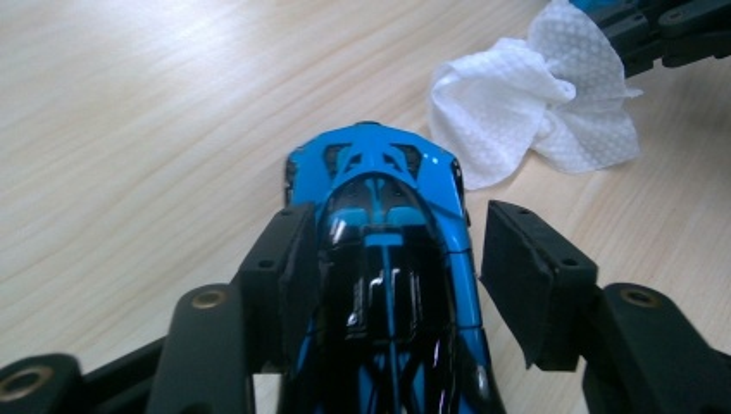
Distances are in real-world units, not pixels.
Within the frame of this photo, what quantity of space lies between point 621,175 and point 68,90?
26.6 cm

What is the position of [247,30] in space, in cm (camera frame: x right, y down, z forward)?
(-6.5, -9.7, 20.4)

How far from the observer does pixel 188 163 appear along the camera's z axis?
0.533 feet

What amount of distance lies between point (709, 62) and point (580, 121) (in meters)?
0.121

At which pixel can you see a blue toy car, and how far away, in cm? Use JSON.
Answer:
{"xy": [380, 214], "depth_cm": 11.7}

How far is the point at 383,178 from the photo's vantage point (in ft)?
0.430

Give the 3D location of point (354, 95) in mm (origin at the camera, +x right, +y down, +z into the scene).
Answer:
(-6, -56, 188)

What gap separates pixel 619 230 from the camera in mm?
162

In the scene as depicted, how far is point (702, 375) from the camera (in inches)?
1.78

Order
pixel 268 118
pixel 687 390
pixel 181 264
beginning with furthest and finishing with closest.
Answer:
pixel 268 118, pixel 181 264, pixel 687 390

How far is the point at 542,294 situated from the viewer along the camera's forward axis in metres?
0.067

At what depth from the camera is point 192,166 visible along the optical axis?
16.2cm

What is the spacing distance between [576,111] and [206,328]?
17.7 centimetres

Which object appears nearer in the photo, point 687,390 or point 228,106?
point 687,390

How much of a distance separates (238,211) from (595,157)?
16.6 centimetres

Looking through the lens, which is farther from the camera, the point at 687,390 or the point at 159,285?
the point at 159,285

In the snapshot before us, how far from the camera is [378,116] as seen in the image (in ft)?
0.599

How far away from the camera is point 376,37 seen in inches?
8.24
